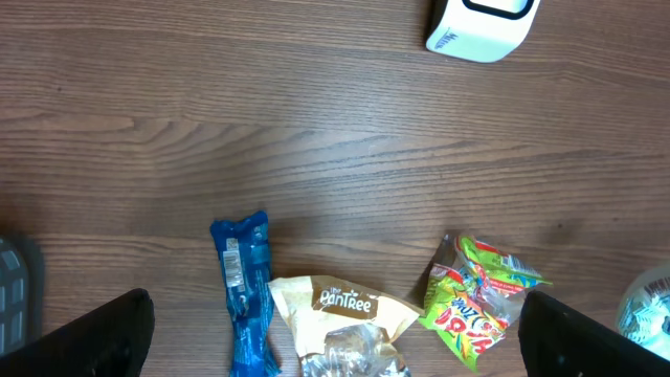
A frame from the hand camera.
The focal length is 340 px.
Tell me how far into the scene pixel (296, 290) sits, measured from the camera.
13.8 inches.

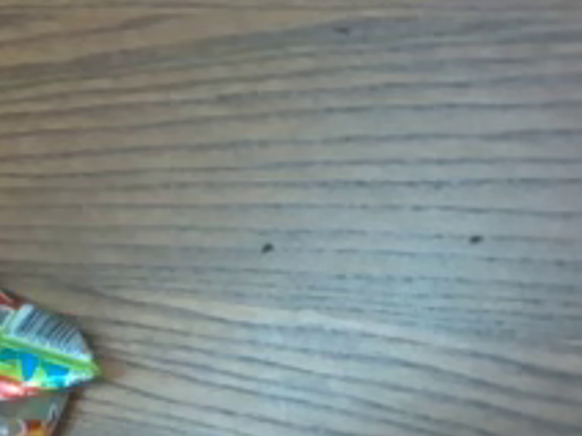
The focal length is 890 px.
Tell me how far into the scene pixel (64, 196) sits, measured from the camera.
14.9 inches.

